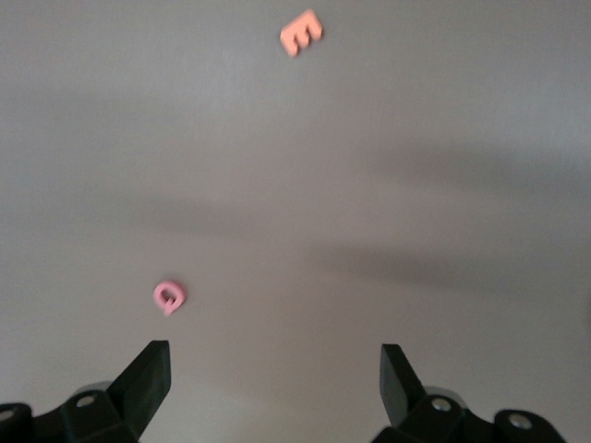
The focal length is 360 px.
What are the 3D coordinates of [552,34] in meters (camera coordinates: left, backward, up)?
(-0.195, -0.273, 0.147)

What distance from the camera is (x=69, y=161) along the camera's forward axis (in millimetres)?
363

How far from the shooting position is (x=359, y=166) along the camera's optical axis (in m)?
0.32

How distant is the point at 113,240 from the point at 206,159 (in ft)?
0.47

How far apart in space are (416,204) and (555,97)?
13.6 centimetres

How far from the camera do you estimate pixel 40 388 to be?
465 mm

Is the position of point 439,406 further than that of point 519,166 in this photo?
No

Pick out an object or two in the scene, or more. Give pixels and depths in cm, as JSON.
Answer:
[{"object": "pink letter", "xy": [170, 297], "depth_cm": 39.1}]

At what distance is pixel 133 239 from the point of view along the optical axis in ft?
1.24

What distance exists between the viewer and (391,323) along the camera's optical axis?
363 mm

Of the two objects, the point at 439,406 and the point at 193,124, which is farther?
the point at 193,124

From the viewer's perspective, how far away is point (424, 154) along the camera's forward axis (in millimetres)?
311

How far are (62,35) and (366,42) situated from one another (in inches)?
10.87

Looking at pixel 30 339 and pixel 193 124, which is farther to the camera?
pixel 30 339

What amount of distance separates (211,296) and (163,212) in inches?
4.02

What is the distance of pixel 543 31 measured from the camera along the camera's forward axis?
273 millimetres

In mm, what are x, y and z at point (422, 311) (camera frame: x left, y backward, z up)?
(-123, -355, -85)

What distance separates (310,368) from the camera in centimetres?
39.3
